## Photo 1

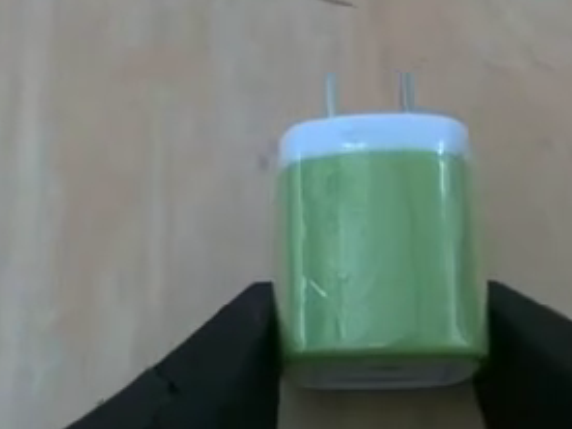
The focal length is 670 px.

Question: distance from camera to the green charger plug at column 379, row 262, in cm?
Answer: I'd estimate 8.9 centimetres.

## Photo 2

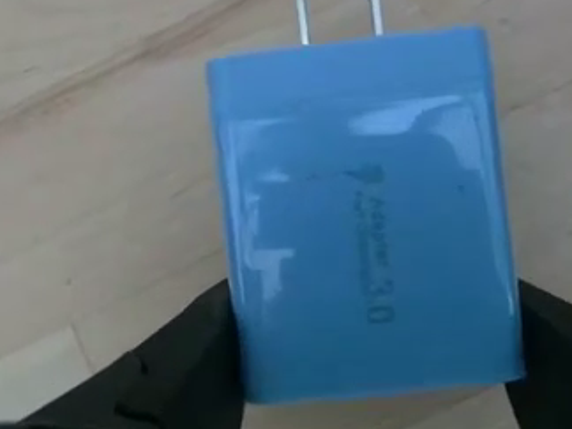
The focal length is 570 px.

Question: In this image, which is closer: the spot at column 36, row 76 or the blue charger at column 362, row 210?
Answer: The blue charger at column 362, row 210, I think.

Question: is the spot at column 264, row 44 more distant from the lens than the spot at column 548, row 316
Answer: Yes

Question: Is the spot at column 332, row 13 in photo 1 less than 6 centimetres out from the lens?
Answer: No

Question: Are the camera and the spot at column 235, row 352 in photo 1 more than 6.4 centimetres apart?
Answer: Yes

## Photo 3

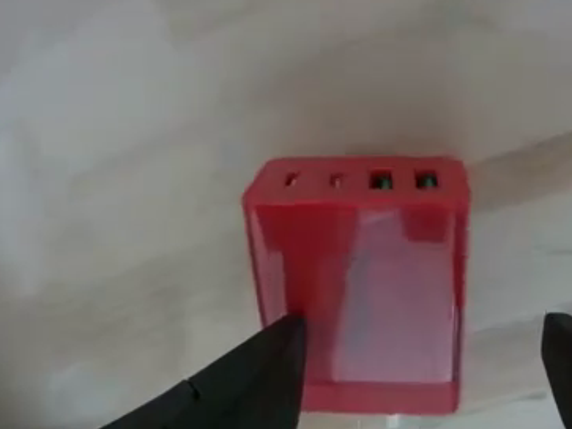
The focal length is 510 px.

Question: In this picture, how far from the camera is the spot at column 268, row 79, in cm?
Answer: Somewhere near 12.2 centimetres.

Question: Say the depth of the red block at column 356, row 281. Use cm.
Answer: Approximately 10.5 centimetres.

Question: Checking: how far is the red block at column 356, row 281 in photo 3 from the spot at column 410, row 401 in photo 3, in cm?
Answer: Just about 3.4 centimetres.

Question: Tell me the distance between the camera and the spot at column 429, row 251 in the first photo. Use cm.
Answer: Looks like 8.9 centimetres.

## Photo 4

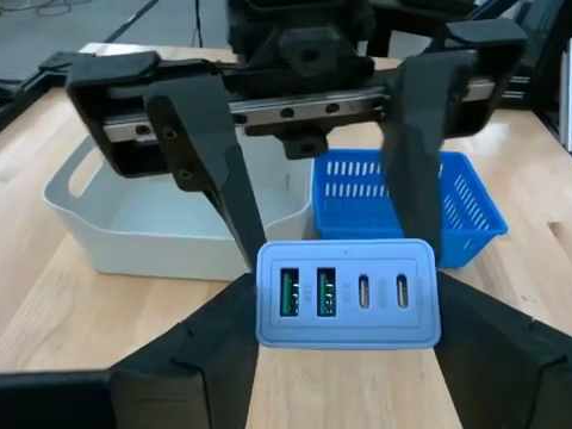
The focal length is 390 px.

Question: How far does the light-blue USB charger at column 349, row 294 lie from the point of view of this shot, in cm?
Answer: Roughly 9.4 centimetres from the viewpoint.

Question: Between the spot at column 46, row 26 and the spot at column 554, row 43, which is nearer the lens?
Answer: The spot at column 554, row 43 is nearer.

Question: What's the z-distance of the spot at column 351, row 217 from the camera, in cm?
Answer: The depth is 38.2 centimetres.

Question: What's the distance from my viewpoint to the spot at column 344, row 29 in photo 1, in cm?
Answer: Around 13.8 centimetres.

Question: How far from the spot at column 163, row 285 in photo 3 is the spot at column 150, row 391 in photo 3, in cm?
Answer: Looks like 4.4 centimetres.

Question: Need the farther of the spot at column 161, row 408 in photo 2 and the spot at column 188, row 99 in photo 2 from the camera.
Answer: The spot at column 188, row 99 in photo 2 is the farther one.

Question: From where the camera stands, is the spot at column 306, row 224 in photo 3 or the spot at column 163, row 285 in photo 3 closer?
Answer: The spot at column 306, row 224 in photo 3, by the look of it.

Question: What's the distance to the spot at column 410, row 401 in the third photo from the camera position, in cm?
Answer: About 11.3 centimetres.

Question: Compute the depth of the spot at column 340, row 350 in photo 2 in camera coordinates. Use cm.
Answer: Roughly 8.7 centimetres.

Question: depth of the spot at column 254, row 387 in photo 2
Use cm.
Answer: 8.8 centimetres or so.

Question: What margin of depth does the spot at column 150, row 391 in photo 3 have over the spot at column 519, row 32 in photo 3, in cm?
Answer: About 7.1 centimetres.

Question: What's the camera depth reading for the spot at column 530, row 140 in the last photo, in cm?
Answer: 49.6 centimetres.

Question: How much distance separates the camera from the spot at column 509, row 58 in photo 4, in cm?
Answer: Around 15.6 centimetres.

